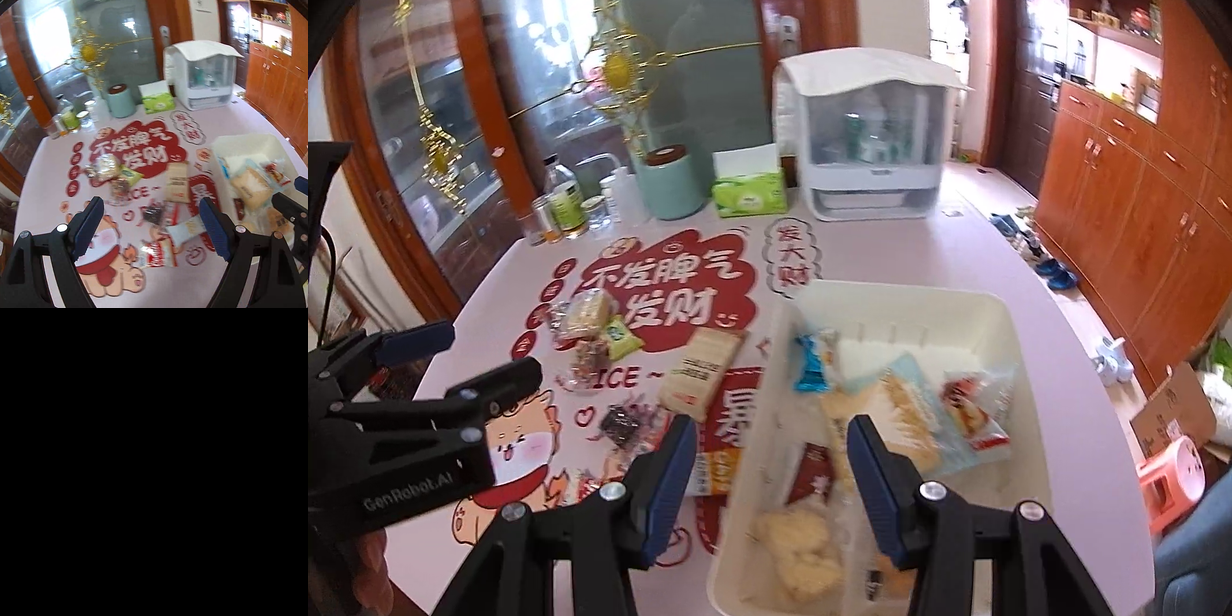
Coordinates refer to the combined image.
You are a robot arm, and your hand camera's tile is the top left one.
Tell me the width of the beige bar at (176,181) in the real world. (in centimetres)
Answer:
5.8 centimetres
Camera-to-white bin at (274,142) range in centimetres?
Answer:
32.8 centimetres
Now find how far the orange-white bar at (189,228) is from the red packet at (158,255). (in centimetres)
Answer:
8.7 centimetres
